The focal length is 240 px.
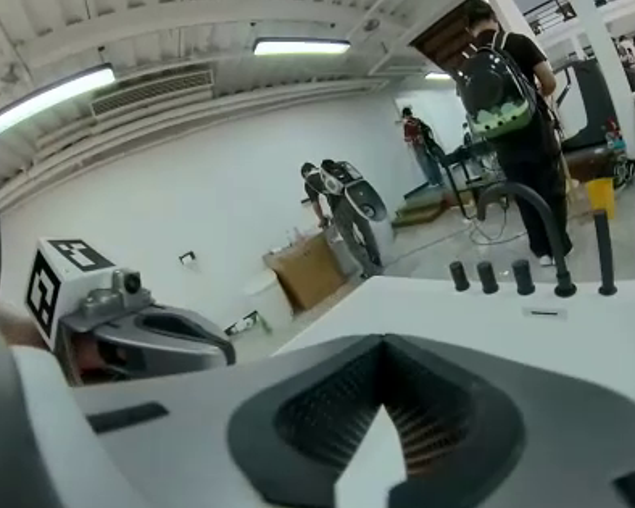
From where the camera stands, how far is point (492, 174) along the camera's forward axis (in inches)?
86.44

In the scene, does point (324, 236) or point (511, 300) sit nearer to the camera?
point (511, 300)

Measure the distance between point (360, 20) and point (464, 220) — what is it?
2419 millimetres

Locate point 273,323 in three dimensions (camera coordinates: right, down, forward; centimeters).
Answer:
(-40.2, 61.7, 223.6)

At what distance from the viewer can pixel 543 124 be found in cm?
71.2

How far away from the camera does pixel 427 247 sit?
2.24 metres

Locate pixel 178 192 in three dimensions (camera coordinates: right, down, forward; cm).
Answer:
(-149.6, -59.3, 248.1)

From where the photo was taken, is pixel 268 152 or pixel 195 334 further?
pixel 268 152

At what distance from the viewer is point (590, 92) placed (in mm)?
1076

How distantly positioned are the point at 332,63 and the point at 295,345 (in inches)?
129.44

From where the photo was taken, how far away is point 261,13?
136.3 cm

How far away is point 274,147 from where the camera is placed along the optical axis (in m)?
2.90

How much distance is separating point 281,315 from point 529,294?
2.03 m

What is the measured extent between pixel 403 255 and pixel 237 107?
2.40 meters

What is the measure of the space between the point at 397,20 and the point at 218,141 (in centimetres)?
251.8

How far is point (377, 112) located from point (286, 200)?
7.472ft

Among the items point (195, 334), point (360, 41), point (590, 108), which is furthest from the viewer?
point (360, 41)

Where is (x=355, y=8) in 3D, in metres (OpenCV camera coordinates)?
(0.226, -2.390, 1.675)

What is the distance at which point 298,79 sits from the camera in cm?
278.0

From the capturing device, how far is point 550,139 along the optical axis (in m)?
0.73

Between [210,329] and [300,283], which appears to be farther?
[300,283]

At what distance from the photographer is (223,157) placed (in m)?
2.66

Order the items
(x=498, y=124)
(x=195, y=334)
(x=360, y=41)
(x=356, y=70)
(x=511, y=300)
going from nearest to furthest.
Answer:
(x=195, y=334), (x=511, y=300), (x=498, y=124), (x=360, y=41), (x=356, y=70)
